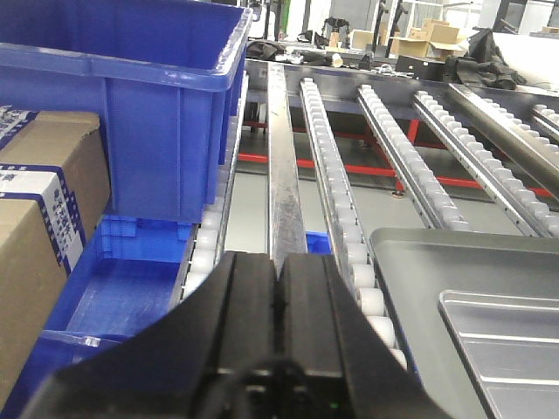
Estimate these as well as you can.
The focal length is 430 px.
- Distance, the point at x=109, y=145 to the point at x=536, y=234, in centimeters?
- approximately 54.3 centimeters
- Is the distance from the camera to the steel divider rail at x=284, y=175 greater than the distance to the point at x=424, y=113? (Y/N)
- N
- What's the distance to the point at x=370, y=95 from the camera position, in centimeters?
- approximately 102.5 centimeters
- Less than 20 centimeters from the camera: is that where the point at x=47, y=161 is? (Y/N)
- N
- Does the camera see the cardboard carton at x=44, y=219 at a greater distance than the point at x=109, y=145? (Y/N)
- N
